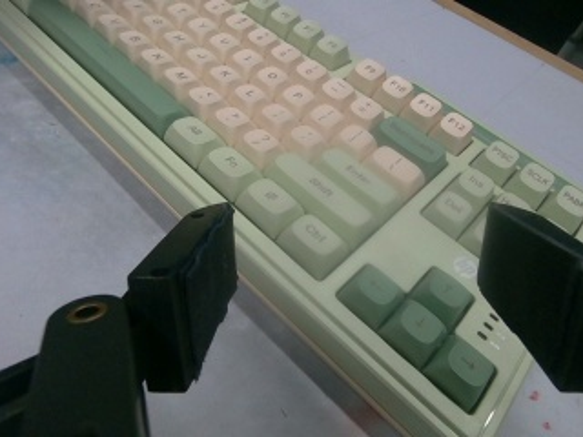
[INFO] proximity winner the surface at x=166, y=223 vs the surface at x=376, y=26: surface at x=166, y=223
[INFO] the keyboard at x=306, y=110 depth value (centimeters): 19.4
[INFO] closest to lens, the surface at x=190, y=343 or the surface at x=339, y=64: surface at x=190, y=343
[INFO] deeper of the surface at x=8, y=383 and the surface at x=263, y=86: surface at x=263, y=86
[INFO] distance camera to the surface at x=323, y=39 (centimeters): 22.5
